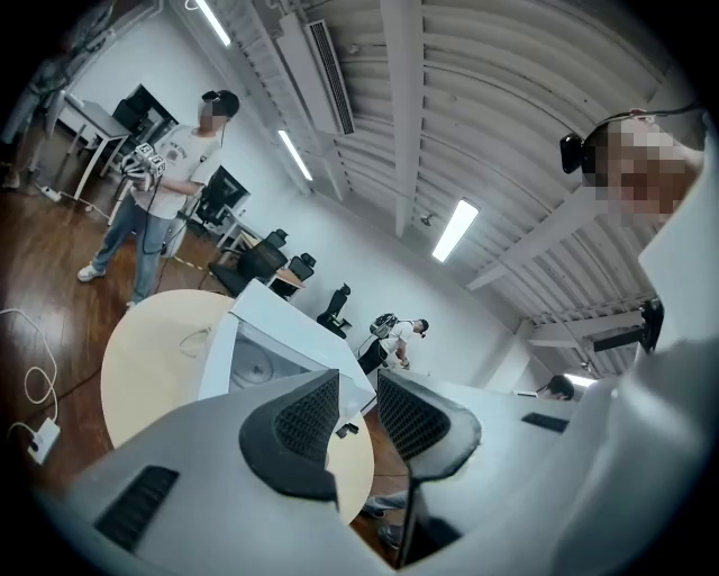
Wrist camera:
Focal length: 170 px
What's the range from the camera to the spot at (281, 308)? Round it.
Roughly 49 cm
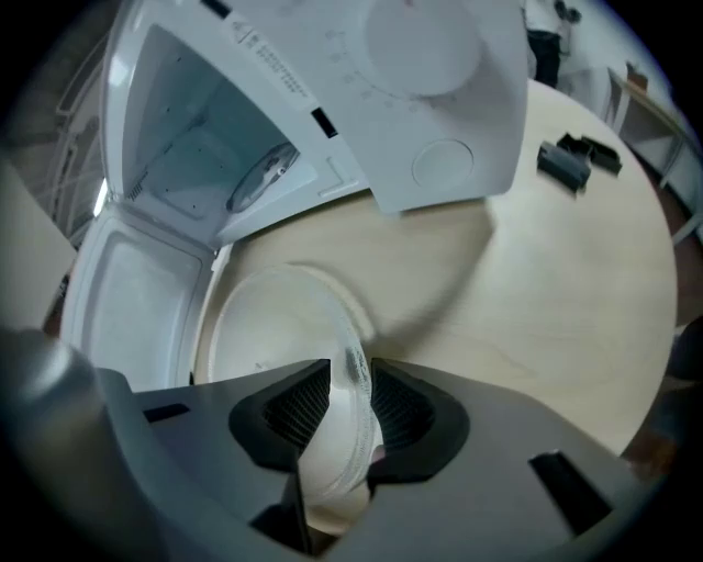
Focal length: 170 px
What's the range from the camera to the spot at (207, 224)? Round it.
Roughly 26 cm
